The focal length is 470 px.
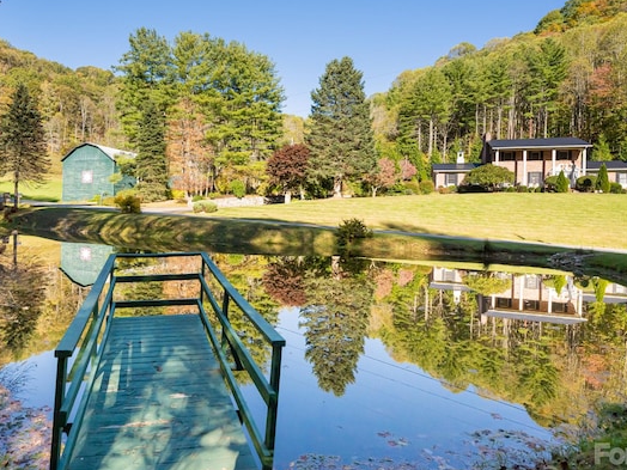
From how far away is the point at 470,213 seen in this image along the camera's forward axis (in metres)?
33.7

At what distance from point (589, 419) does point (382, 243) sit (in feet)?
60.7

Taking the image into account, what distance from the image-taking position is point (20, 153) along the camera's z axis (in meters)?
34.6

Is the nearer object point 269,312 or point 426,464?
point 426,464

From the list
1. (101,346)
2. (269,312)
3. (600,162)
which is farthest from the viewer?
(600,162)

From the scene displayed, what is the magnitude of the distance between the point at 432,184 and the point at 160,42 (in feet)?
104

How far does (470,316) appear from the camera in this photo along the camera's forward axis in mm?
11917

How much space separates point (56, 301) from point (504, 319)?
11.4 metres

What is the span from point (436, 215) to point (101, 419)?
3111 cm

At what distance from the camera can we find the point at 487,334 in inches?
407

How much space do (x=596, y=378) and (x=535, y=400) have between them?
5.07 feet

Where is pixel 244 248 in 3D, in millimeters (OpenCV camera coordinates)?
(-3557, 676, 24911)

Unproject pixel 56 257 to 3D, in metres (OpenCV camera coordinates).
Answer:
(-10.69, 0.94, 20.35)

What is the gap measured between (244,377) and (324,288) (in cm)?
758

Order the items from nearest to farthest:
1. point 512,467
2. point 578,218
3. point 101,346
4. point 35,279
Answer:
point 512,467 < point 101,346 < point 35,279 < point 578,218

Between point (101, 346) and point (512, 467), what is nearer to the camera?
point (512, 467)

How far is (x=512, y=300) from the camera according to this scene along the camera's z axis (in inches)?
536

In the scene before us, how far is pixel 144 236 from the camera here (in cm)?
2799

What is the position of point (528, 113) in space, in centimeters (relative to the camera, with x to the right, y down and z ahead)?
(2845, -1616, 6130)

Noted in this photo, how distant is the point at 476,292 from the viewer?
14753 millimetres

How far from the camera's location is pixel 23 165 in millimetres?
34808

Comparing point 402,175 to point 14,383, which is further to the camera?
point 402,175

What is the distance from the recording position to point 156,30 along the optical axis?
4940 cm
